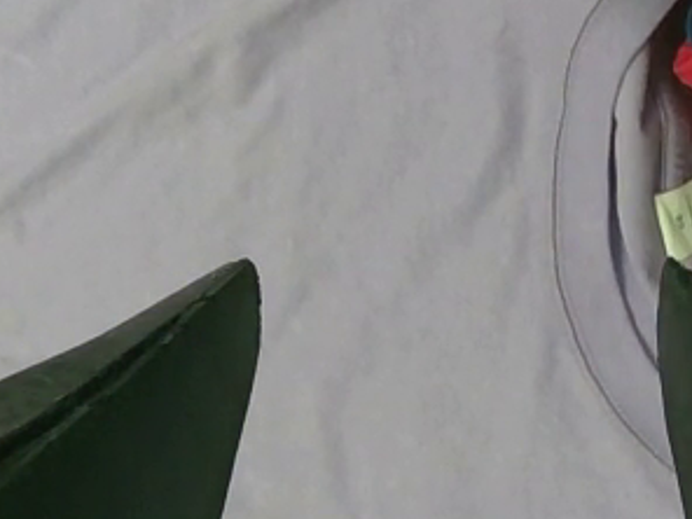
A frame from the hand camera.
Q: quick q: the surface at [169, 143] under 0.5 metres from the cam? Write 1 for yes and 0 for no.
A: 1
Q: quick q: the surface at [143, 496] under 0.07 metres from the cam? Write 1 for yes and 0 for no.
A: 0
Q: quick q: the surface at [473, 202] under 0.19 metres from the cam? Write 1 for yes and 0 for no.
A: 0
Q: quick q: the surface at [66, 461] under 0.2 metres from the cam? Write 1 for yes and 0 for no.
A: 1
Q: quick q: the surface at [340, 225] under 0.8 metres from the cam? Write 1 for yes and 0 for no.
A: 1
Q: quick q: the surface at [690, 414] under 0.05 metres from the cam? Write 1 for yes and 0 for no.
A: 0
